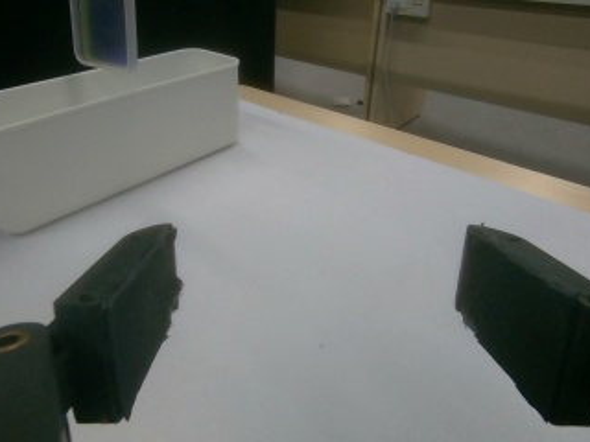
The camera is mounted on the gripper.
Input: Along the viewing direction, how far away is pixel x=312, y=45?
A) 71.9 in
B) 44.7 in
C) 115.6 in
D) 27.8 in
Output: A) 71.9 in
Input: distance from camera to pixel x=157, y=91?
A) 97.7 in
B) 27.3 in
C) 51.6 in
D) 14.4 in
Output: D) 14.4 in
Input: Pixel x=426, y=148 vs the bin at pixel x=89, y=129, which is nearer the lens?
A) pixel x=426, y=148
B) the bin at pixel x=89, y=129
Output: B) the bin at pixel x=89, y=129
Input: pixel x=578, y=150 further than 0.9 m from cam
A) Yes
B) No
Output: A) Yes
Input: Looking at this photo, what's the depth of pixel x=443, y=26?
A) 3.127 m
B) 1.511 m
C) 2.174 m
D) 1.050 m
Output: B) 1.511 m
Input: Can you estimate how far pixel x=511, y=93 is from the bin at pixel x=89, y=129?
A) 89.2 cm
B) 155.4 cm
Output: B) 155.4 cm
